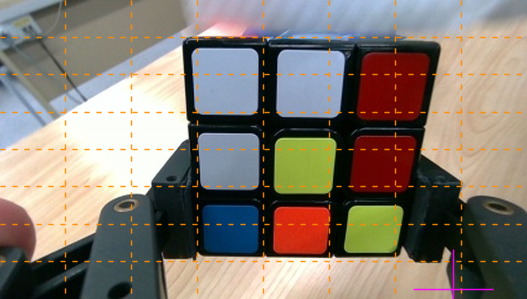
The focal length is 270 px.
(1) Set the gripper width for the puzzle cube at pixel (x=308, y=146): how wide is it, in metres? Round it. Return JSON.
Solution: {"result_m": 0.06}
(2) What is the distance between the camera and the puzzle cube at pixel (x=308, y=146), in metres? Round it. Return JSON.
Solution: {"result_m": 0.07}
